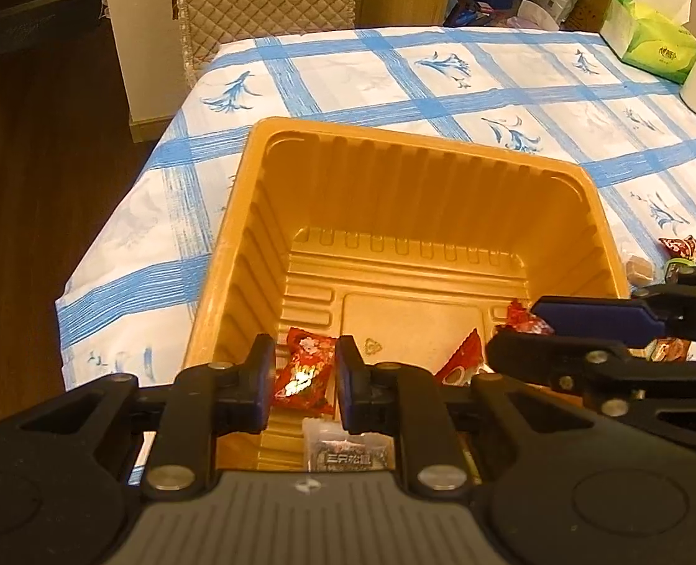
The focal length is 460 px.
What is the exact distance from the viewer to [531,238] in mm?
286

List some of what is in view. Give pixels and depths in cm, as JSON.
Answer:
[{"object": "ribbed golden plastic tray", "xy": [400, 187], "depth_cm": 26.7}]

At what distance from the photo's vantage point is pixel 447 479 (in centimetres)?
6.2

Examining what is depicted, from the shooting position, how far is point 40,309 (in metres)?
0.98

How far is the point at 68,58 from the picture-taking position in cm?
156.7

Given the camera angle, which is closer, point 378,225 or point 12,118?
point 378,225

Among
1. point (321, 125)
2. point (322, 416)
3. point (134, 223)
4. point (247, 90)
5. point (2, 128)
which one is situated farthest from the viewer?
point (2, 128)

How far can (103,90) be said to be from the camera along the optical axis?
4.759 feet

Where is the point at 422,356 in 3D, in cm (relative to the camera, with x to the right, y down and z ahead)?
(4.1, 4.1, 25.2)

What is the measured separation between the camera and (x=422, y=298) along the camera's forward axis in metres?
0.27

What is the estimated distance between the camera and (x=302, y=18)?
947mm

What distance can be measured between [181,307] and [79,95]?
1652 mm

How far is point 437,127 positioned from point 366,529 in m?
0.36

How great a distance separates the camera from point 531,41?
1.619 ft

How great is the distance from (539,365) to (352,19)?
1.07 m

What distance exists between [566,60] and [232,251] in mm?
502

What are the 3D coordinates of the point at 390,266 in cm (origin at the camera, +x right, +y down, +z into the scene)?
(2.6, -0.9, 28.1)

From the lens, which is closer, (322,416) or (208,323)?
(208,323)
